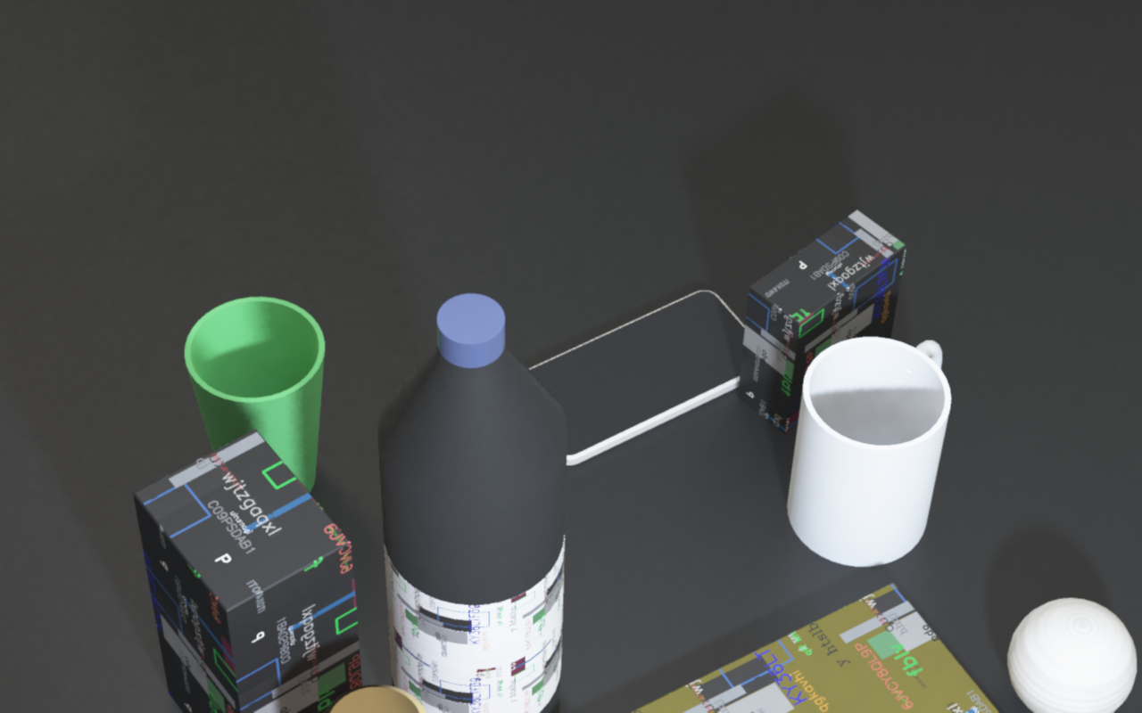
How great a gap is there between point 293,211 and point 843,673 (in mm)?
474

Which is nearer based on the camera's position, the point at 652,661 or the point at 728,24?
the point at 652,661

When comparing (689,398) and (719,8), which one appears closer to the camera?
(689,398)

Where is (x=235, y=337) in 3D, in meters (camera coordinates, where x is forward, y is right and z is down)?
(1.429, -0.185, -0.011)

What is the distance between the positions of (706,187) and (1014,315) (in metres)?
0.211

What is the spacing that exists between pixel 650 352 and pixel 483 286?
4.58 inches

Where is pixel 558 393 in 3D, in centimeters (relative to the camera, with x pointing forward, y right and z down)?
(151.1, -0.8, 2.2)

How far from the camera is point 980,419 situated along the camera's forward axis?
4.971 ft

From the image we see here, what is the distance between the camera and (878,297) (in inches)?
58.47

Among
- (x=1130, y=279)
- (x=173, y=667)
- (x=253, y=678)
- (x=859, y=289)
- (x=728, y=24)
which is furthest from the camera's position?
(x=728, y=24)

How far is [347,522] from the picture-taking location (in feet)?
4.781

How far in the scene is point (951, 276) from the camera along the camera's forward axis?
1.589 meters

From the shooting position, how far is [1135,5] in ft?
5.756

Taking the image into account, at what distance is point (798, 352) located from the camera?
4.765 ft

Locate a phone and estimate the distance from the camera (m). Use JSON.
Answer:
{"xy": [645, 372], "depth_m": 1.523}

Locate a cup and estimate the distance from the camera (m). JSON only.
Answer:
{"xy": [260, 366], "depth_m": 1.449}

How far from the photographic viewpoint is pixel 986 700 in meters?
1.364

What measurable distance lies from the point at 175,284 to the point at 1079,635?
58.5cm

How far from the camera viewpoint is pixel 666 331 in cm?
154.4
